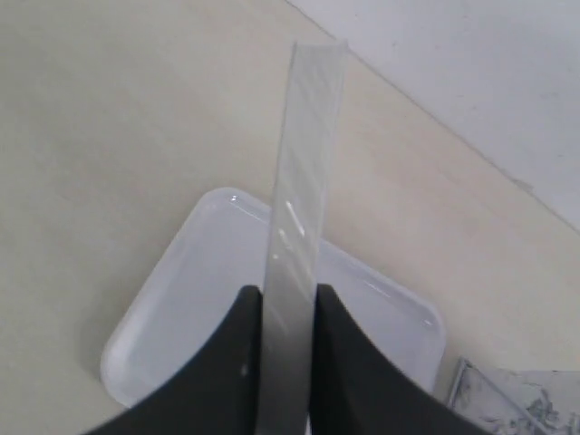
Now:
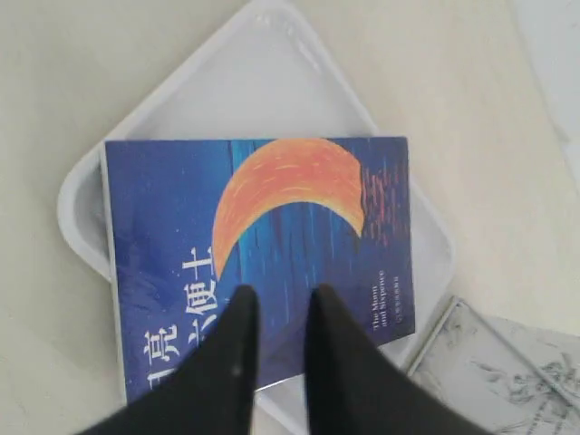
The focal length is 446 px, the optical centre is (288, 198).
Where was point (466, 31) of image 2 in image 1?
[392, 139]
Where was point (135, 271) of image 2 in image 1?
hidden
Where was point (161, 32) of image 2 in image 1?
[148, 237]
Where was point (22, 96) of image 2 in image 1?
[68, 311]
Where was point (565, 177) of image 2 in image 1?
[549, 215]
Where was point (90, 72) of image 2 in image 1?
[107, 281]
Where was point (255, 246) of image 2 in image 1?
hidden
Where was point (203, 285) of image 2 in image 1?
hidden
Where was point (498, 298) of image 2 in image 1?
[514, 349]
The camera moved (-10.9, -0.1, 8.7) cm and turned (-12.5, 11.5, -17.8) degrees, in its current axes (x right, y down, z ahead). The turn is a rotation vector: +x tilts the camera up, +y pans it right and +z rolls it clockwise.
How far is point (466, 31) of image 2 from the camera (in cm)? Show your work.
Same point in image 1: (392, 139)
Lens distortion: small
Without the rotation = (392, 139) rotated by (12.5, -11.5, 17.8) degrees = (333, 62)
Disparity in x = 333 - 466 = -133 px
Pixels from centre = 333 - 288 = 45 px
Depth = (focal length * move right - pixels from centre * move ahead) / disparity = (446 * (-10.9) - 45 * 8.7) / (-133) = (-4861.4 - 391.5) / (-133) = -5252.9 / (-133) = 39.5 cm
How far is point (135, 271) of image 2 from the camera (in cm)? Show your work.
Same point in image 1: hidden, so can't triangulate
Estimated depth ≈ 21.8 cm
